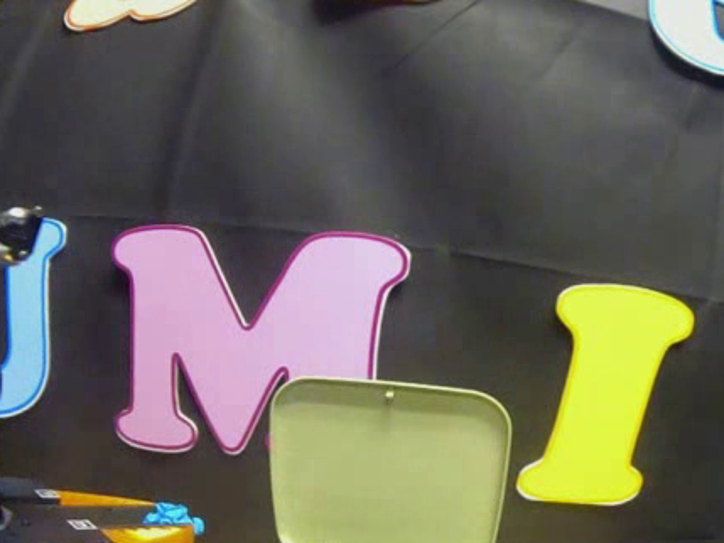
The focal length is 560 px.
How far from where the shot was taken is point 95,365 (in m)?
0.618

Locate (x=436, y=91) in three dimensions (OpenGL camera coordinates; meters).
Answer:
(0.074, 0.236, -0.583)

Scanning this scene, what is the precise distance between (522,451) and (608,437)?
0.344 ft

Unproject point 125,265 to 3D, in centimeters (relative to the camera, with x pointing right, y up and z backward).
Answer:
(-28.4, 2.1, -60.7)

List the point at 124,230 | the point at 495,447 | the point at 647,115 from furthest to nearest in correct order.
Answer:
the point at 124,230
the point at 647,115
the point at 495,447

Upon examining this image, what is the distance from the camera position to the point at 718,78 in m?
0.545

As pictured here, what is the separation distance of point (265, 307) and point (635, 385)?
1.399 feet

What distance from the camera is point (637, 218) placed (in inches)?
21.58

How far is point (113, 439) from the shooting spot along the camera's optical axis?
0.624 m

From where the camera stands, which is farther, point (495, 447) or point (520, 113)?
point (520, 113)

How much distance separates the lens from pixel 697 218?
540 mm

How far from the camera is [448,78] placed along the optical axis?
58.2 centimetres

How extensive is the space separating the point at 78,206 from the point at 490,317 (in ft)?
1.741

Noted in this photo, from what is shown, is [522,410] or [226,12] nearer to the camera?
[522,410]

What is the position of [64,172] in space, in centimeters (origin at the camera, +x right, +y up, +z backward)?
(-39.4, 16.8, -62.7)

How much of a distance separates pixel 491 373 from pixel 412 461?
0.655 feet

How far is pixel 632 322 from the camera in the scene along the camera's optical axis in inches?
21.20

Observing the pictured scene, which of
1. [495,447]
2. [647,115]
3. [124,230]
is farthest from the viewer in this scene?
[124,230]

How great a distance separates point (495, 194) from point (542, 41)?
0.235m

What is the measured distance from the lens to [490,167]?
570 millimetres

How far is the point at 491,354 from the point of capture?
564mm

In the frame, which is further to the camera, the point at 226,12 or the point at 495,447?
the point at 226,12

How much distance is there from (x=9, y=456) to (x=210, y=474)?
1.193ft
